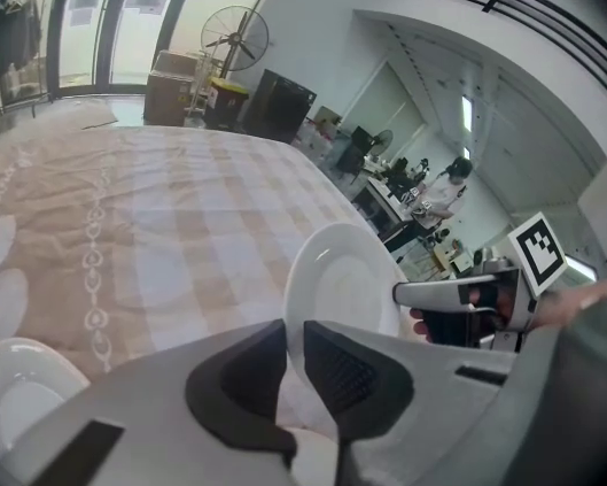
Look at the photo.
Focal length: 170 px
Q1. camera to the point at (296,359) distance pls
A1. 10.9 cm.

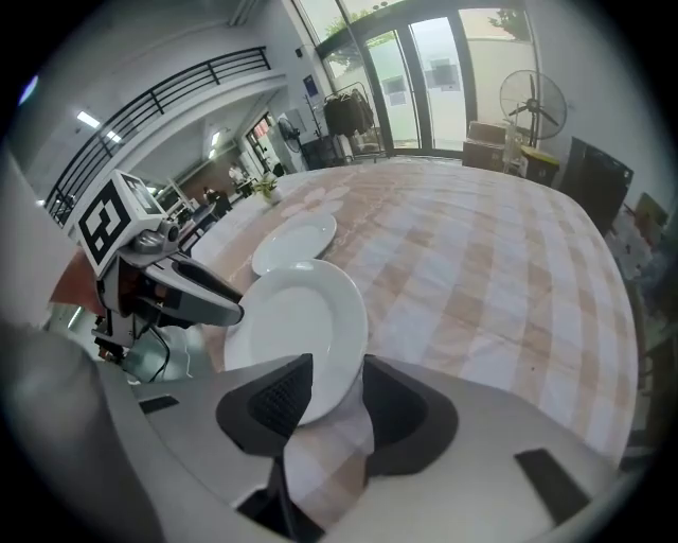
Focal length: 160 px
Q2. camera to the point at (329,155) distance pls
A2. 301.9 cm.

